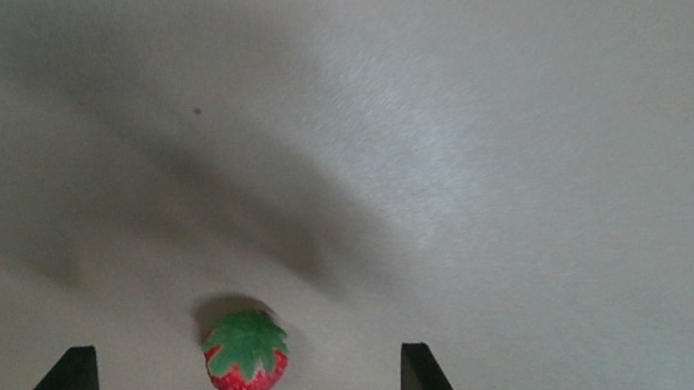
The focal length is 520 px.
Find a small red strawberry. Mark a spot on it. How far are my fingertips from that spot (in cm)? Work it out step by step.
Where the fingertips would meet: at (250, 353), depth ≈ 16.4 cm
Small red strawberry: at (244, 346), depth ≈ 17.6 cm
Forward = object depth − fingertip depth = 17.6 − 16.4 = 1.2 cm
Right of the fingertips ≈ -0.3 cm
Down from the fingertips ≈ 0.2 cm
Total distance = √(forward² + right² + down²) = √(1.2² + (-0.3)² + 0.2²) = 1.3 cm
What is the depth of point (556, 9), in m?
0.177
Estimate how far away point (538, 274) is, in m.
0.198
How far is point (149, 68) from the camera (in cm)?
17.8
